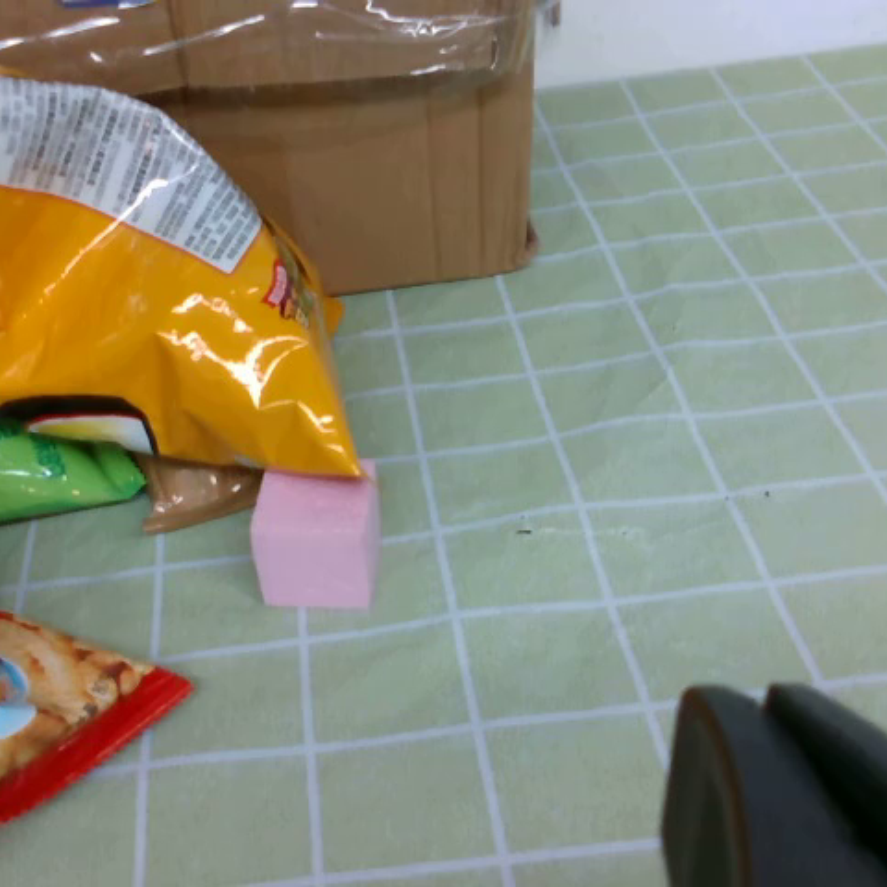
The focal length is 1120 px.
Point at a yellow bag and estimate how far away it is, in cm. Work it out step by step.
Position in the image: (34, 239)
Edge pixels: (11, 415), (80, 86)
Size in the image = √((80 - 11)² + (415 - 86)²) = 336 px
Physical size ≈ 10.9 cm
Distance from the camera = focal length × physical size / size in the image = 1120 × 10.9 / 336 = 36.3 cm
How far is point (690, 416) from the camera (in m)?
0.419
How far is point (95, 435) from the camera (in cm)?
38.1
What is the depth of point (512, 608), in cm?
36.3
